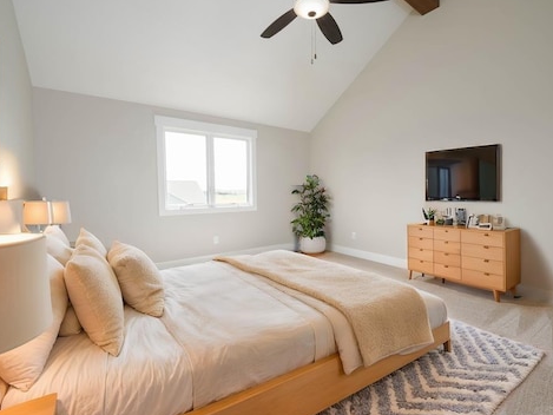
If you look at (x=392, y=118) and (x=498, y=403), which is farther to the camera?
(x=392, y=118)

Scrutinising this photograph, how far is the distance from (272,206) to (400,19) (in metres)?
3.48

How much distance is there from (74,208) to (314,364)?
3.67m

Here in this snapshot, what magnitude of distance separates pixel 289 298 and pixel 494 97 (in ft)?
10.6

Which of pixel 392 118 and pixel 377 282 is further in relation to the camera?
pixel 392 118

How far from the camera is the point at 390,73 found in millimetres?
4204

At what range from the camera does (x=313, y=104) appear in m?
5.06

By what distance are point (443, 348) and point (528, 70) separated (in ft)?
9.53

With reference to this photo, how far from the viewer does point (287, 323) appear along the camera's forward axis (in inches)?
58.3

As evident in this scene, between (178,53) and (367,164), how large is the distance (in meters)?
3.08

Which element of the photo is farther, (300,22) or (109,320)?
(300,22)

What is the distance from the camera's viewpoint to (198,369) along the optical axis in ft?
4.03

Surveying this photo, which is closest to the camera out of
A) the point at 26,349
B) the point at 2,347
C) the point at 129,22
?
the point at 2,347

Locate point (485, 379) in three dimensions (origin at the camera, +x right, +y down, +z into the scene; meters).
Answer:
(1.28, 1.04, 1.74)

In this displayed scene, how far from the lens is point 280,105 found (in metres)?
4.85

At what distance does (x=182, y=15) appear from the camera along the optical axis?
10.5 ft

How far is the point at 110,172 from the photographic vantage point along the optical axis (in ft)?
13.2

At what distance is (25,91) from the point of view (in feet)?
10.2

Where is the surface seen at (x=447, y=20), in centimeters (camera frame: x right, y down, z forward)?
(213, -232, 346)

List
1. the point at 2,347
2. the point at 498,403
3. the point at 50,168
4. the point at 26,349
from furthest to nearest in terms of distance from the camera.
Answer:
the point at 50,168, the point at 498,403, the point at 26,349, the point at 2,347

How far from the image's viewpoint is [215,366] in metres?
1.25

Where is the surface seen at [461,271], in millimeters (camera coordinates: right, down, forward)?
(2057, 708, 3142)

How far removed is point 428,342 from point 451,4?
3.89 m
